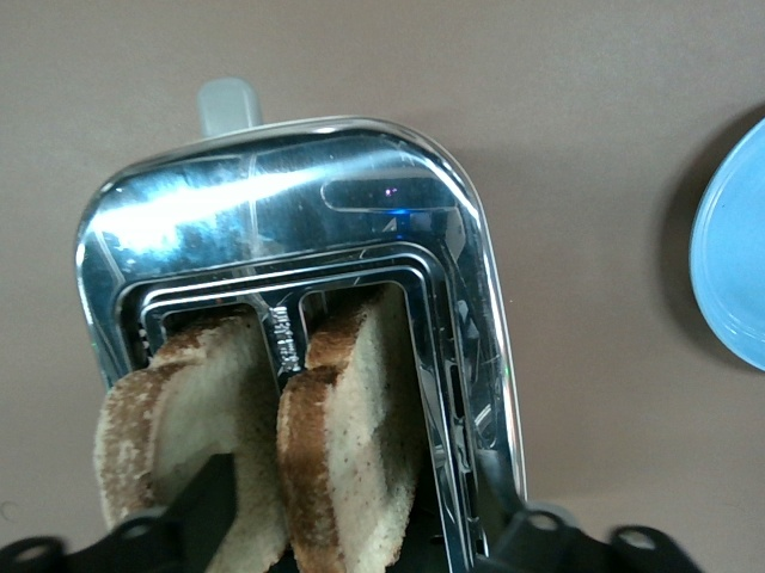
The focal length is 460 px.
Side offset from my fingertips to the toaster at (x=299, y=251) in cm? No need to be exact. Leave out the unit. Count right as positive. -2
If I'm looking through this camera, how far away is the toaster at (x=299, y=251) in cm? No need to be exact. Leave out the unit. 15
